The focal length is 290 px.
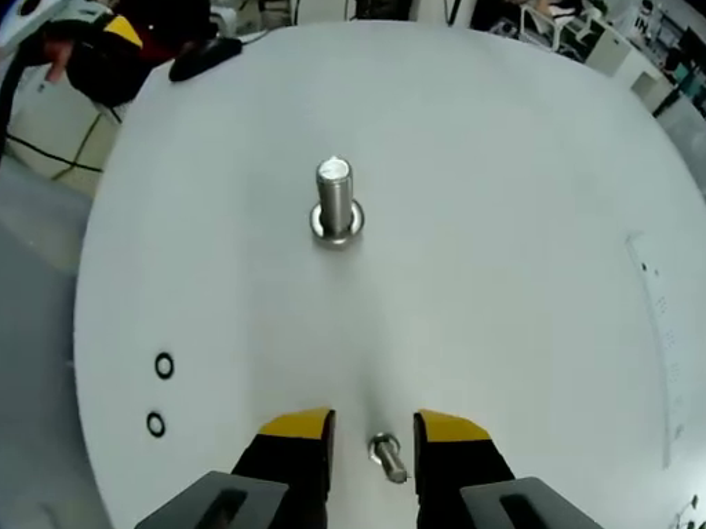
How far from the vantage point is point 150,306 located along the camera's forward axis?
180mm

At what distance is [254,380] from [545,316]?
211 mm

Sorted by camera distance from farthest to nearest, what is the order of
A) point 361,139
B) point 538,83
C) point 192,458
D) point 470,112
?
point 538,83 > point 470,112 > point 361,139 > point 192,458

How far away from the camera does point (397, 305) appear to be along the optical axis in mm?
185

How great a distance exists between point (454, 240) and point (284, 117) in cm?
19.0

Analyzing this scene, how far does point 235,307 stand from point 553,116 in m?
0.42

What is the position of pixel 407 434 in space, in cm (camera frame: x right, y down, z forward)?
(3.3, 10.3, 15.5)

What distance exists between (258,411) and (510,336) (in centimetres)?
17.5

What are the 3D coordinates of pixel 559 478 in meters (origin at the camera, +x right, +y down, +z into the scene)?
(0.158, 0.160, 0.135)

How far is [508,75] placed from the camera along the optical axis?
0.31 meters

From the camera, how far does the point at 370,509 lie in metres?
0.14

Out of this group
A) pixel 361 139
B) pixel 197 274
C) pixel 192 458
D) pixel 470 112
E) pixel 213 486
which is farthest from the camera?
pixel 470 112

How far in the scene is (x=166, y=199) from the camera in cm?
21.5

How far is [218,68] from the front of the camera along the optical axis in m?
0.30

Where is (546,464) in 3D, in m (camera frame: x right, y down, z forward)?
(0.143, 0.144, 0.141)

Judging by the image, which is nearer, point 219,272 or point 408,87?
point 219,272

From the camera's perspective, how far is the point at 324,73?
0.28 m

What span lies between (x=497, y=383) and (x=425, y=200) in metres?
0.14

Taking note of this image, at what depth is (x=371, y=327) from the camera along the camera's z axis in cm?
18.0

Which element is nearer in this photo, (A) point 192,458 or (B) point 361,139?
(A) point 192,458

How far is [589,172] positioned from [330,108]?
0.978ft

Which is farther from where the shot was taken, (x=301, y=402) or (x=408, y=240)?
(x=408, y=240)

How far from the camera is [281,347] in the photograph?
173 mm
